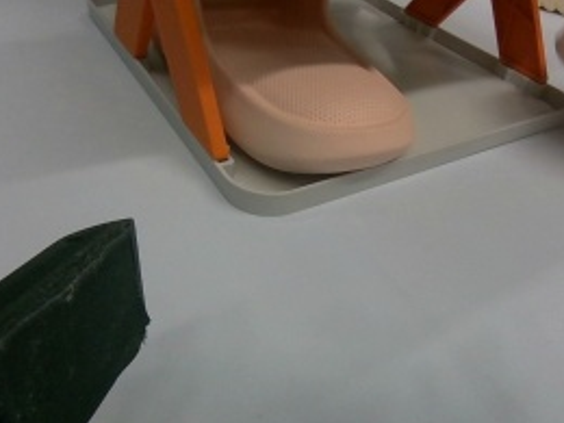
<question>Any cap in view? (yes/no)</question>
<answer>No.</answer>
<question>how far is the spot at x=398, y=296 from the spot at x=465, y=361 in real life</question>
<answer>3 cm.</answer>
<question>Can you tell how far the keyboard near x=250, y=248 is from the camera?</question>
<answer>I can't tell, because I don't see any keyboard.</answer>
